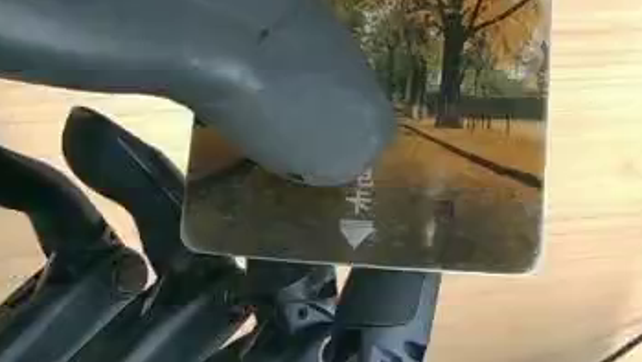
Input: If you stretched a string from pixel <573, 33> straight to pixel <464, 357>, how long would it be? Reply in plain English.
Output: A straight line from pixel <573, 33> to pixel <464, 357> would be 19.8 cm long.
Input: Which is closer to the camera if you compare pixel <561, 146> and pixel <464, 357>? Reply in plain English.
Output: Between pixel <561, 146> and pixel <464, 357>, the one more in the foreground is pixel <561, 146>.
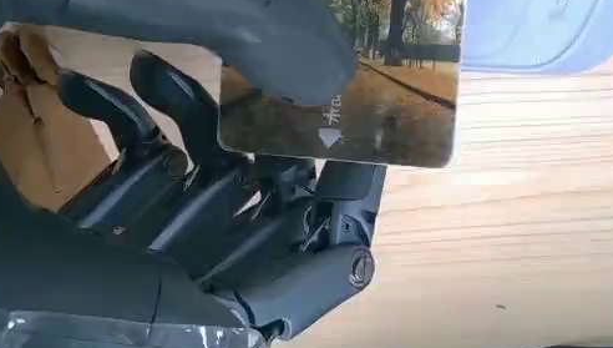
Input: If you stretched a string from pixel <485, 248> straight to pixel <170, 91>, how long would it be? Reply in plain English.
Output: A straight line from pixel <485, 248> to pixel <170, 91> would be 16.9 cm long.
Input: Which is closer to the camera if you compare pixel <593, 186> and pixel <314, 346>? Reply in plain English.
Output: Between pixel <593, 186> and pixel <314, 346>, the one more in the foreground is pixel <593, 186>.
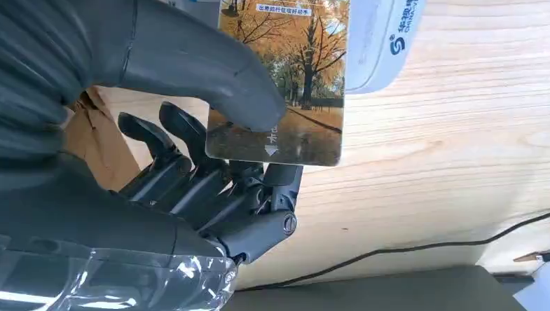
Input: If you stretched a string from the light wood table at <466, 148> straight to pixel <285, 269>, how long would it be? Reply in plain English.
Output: A straight line from the light wood table at <466, 148> to pixel <285, 269> would be 23.7 cm long.
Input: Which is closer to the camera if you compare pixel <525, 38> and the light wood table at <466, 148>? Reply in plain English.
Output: Between pixel <525, 38> and the light wood table at <466, 148>, the one more in the foreground is pixel <525, 38>.
